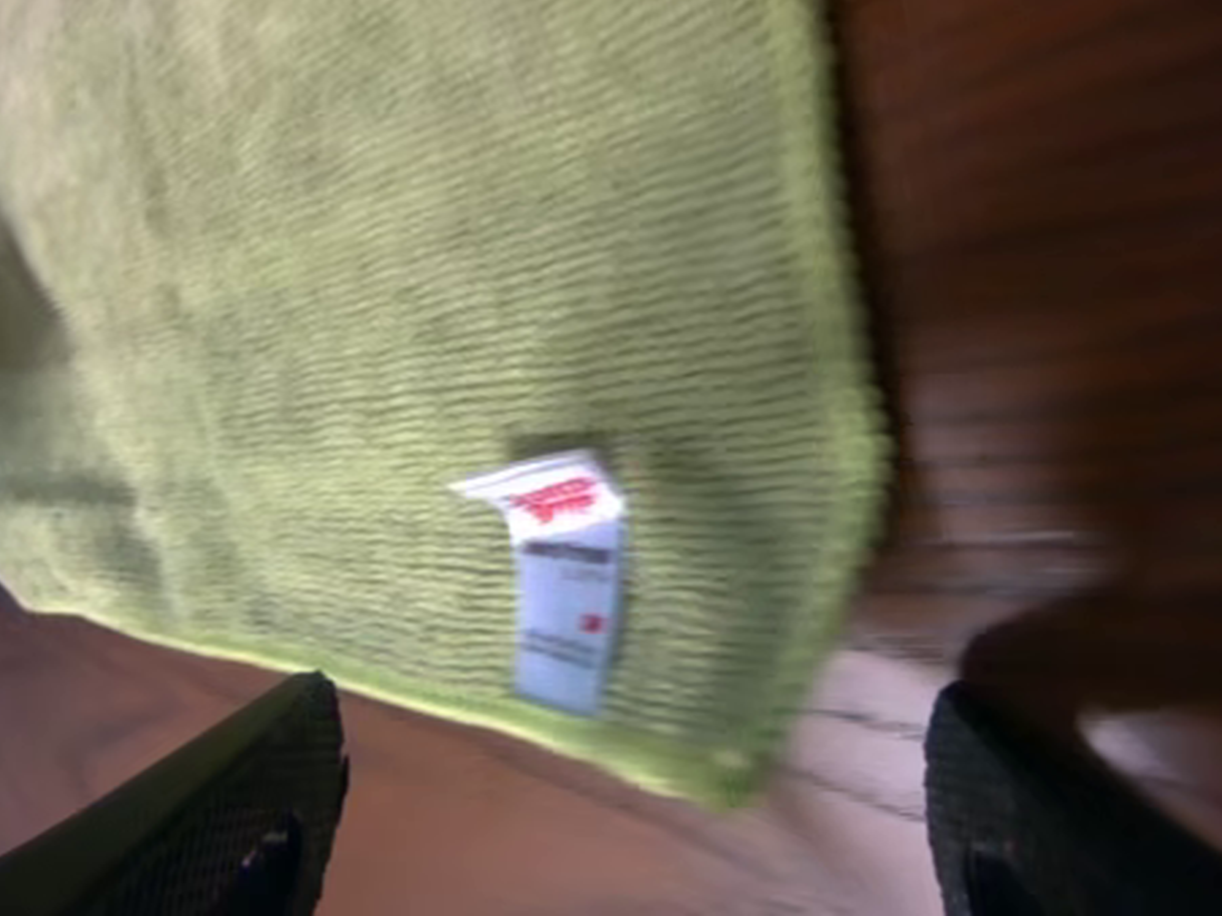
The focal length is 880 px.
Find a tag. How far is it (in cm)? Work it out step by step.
Location: (551, 494)
Opposite edges: (529, 460), (601, 702)
Apparent span = √((601 − 529)² + (702 − 460)²) = 252 px
Actual span ≈ 3.4 cm
Distance = focal length × actual span ÷ apparent span = 880 × 3.4 ÷ 252 = 11.9 cm
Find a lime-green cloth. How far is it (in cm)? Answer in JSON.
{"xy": [377, 229], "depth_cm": 13.9}
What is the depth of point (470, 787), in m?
0.155
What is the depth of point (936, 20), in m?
0.086
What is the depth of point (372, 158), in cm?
13.7
